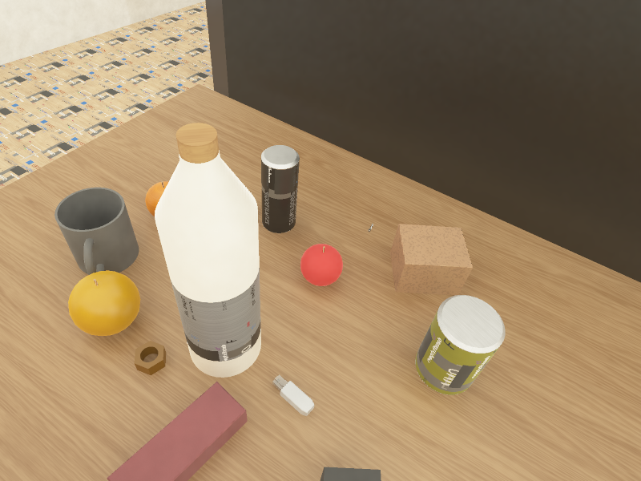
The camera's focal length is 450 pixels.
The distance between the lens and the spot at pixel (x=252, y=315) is 47.7 centimeters.
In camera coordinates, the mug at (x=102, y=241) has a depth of 57.4 centimeters.
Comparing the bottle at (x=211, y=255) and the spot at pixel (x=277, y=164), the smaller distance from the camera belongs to the bottle at (x=211, y=255).
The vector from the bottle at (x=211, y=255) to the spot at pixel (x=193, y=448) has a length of 21.1 centimeters.
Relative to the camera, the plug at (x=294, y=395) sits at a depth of 51.2 centimeters.
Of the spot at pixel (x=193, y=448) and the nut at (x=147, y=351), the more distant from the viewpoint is the nut at (x=147, y=351).
